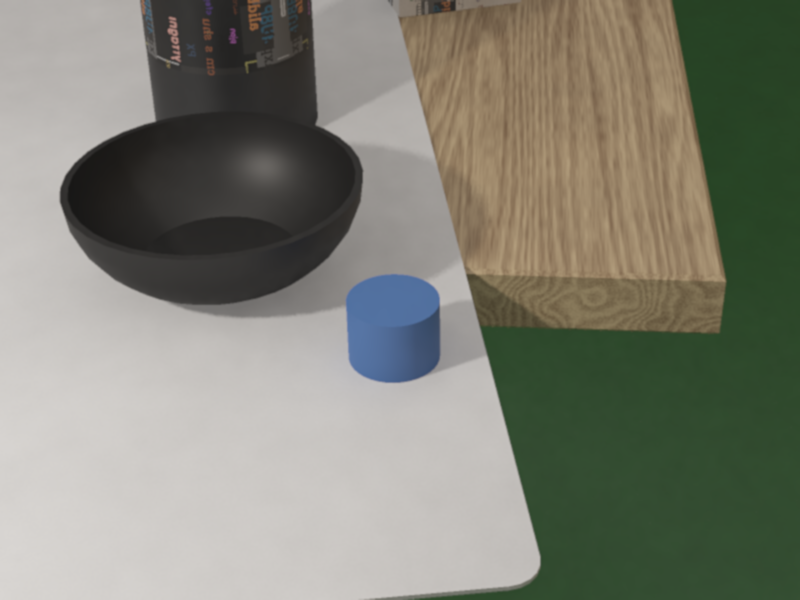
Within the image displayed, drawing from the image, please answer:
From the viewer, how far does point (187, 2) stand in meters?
0.60

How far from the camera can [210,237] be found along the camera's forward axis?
57.3 cm

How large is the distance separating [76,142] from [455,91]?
18.2 cm

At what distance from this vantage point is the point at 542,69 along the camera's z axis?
2.335 feet

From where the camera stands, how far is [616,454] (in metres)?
1.73

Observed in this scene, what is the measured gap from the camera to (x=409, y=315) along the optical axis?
0.49 m

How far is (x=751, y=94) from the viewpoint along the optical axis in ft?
8.34

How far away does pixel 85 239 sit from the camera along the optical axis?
51.0 centimetres

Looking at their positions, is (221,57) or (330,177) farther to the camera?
(221,57)

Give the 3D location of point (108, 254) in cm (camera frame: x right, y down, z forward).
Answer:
(-10.3, -1.6, 50.5)

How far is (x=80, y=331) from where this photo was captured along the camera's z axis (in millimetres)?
527

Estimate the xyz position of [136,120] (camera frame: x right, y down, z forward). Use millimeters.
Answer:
(-124, -84, 670)

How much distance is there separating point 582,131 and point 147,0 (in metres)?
0.20

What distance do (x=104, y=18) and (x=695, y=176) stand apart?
13.46 inches

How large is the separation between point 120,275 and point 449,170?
17.5 centimetres

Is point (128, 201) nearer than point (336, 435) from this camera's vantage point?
No

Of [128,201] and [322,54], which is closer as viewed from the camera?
[128,201]
